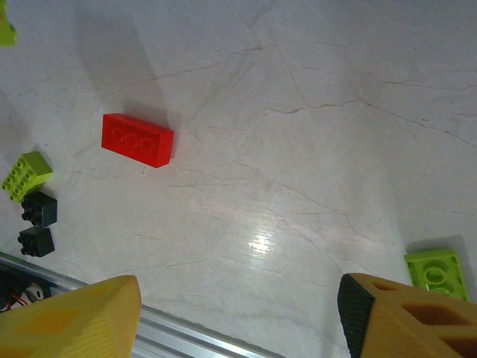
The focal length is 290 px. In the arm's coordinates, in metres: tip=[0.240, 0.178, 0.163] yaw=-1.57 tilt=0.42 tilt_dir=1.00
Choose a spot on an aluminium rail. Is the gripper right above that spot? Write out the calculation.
Aluminium rail: at (187, 336)
Where the gripper would land: (306, 181)
Error right in the picture ≈ -0.125 m
Error up in the picture ≈ -0.193 m
Picture right, in the arm's axes = (cos(yaw), sin(yaw)) = (cos(-1.57), sin(-1.57)) = (0.001, -1.000)
Picture up, in the arm's axes = (-sin(yaw), cos(yaw)) = (1.000, 0.001)
Move = error right × picture right + error up × picture up = -0.125 × (0.001, -1.000) + (-0.193) × (1.000, 0.001) = (-0.193, 0.125) m
New position = tip + move = (0.240, 0.178) + (-0.193, 0.125) = (0.047, 0.303) m
Distance to move = √((-0.193)² + 0.125²) = 0.230 m
Lined up (within 0.02 m)? 0.230 ≥ 0.02, so no
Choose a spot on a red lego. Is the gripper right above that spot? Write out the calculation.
Red lego: at (138, 139)
Where the gripper would land: (306, 181)
Error right in the picture ≈ -0.143 m
Error up in the picture ≈ 0.032 m
Picture right, in the arm's axes = (cos(yaw), sin(yaw)) = (cos(-1.57), sin(-1.57)) = (0.001, -1.000)
Picture up, in the arm's axes = (-sin(yaw), cos(yaw)) = (1.000, 0.001)
Move = error right × picture right + error up × picture up = -0.143 × (0.001, -1.000) + 0.032 × (1.000, 0.001) = (0.032, 0.143) m
New position = tip + move = (0.240, 0.178) + (0.032, 0.143) = (0.272, 0.321) m
Distance to move = √(0.032² + 0.143²) = 0.147 m
Lined up (within 0.02 m)? 0.147 ≥ 0.02, so no
